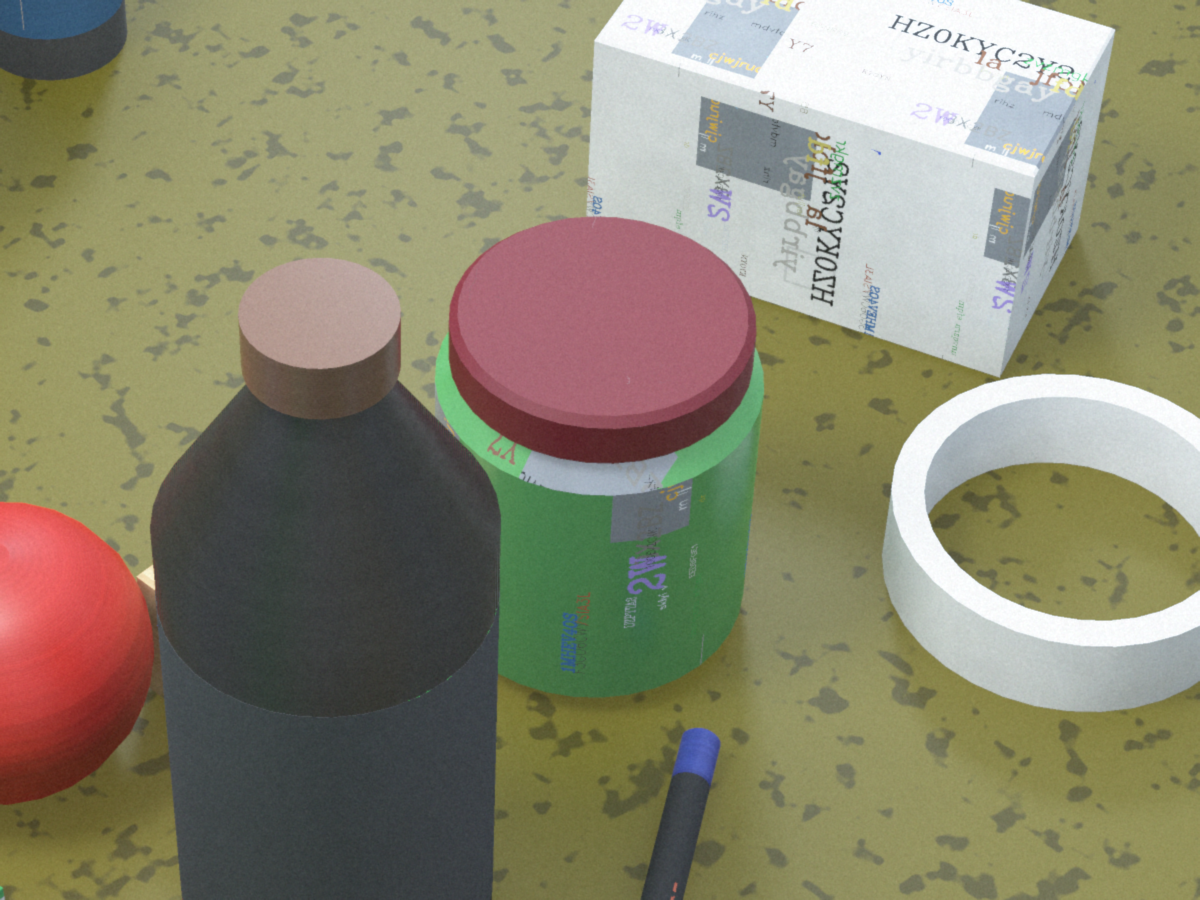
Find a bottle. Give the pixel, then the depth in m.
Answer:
[329,617], 0.622 m

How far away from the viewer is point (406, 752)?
651mm

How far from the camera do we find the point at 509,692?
0.788 metres

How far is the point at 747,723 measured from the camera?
784 mm

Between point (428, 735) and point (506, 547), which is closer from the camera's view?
point (428, 735)

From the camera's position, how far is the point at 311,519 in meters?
0.616

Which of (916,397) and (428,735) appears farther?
(916,397)

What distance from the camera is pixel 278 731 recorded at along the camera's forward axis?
0.641 metres

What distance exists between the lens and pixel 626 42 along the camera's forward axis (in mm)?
850

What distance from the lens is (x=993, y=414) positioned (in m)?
0.831

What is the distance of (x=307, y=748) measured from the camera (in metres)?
0.643

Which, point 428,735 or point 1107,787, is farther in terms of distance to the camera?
point 1107,787

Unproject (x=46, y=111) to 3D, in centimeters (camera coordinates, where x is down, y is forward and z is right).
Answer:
(-9.6, 93.2, -15.7)

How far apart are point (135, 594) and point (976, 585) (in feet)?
0.655

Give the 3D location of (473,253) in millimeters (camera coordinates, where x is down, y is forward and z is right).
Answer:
(-54, 897, -35)

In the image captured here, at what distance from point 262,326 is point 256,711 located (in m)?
0.082

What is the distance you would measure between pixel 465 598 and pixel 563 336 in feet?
0.386

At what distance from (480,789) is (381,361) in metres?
0.120
